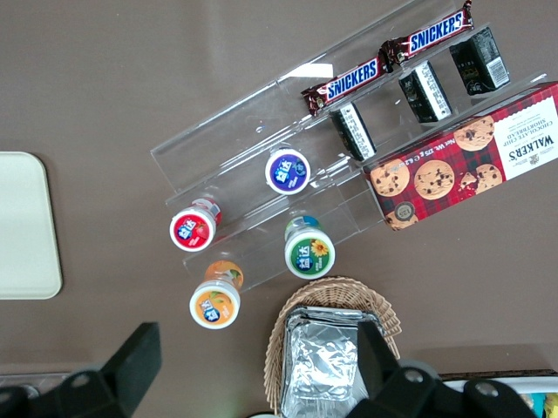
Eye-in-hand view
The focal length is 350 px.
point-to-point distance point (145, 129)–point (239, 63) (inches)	7
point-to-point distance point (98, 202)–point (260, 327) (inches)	14
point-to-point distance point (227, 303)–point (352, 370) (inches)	12
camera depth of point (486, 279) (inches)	24
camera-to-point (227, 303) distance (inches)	15
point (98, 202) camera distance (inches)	23
